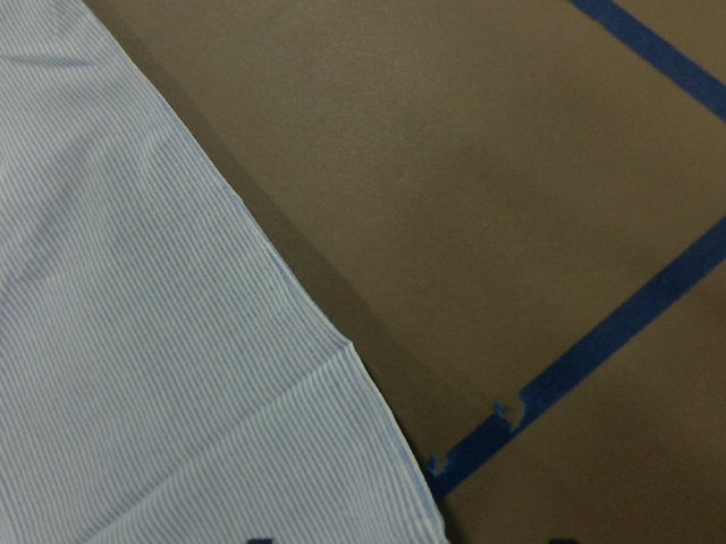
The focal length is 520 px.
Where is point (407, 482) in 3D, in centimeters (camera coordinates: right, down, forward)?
(1.5, 7.2, 17.7)

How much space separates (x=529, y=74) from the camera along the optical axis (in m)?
0.200

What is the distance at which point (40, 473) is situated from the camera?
0.210 m

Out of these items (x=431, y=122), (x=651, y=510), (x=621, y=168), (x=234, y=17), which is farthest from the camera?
(x=234, y=17)

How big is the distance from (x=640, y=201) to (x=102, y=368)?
0.704 feet

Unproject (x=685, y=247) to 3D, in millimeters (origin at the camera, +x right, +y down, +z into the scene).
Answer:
(106, -7, 173)

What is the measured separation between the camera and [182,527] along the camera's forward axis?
19.0 cm

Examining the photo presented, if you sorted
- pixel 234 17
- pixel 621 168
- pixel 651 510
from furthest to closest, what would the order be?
pixel 234 17
pixel 621 168
pixel 651 510

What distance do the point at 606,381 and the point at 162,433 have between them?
0.530 feet

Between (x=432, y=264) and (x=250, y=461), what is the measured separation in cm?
9.8

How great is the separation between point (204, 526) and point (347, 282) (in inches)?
4.03

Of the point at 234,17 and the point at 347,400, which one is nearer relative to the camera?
the point at 347,400

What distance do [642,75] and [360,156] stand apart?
0.352ft

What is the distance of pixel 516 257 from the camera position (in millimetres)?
186

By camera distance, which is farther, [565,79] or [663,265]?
[565,79]

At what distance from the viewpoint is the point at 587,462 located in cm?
16.6

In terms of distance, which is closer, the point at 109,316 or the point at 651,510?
the point at 651,510

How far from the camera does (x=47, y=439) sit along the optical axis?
0.213m

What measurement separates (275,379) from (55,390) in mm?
98

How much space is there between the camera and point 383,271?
0.198 meters

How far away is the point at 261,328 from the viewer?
203 mm

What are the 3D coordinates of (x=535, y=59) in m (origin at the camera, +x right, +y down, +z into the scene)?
(0.066, -0.081, 0.201)

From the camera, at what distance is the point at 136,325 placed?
21.6 centimetres
